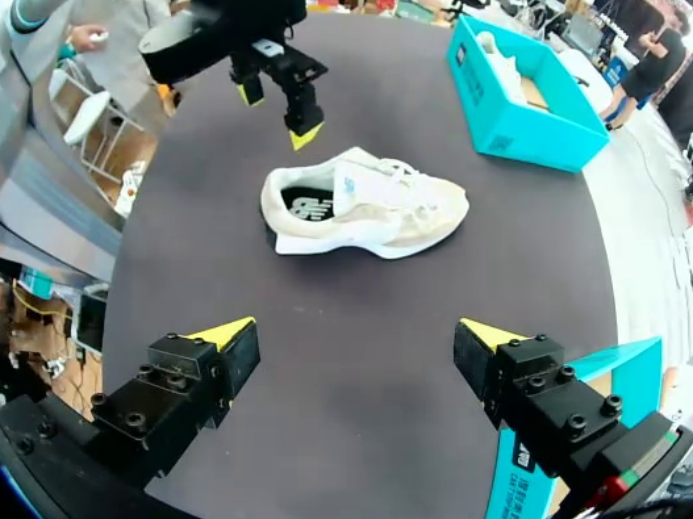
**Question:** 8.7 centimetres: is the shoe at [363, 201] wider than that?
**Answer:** yes

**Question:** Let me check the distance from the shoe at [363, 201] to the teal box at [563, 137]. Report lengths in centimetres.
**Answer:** 43.0

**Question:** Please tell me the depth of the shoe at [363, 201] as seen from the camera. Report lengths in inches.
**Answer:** 12.2

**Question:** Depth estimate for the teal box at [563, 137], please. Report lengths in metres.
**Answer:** 0.411

